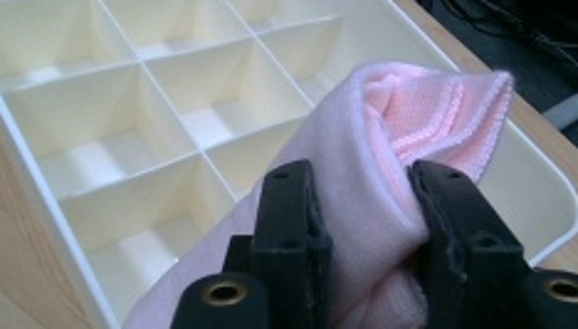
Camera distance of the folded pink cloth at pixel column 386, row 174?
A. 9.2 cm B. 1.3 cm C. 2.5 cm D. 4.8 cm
A
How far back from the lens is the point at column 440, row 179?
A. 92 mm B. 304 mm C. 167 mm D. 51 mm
A
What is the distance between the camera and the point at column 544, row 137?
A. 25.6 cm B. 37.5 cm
B
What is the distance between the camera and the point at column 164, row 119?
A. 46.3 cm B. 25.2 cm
B
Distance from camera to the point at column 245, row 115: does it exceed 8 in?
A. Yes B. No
A
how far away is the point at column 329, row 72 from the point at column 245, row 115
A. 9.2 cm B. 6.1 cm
B
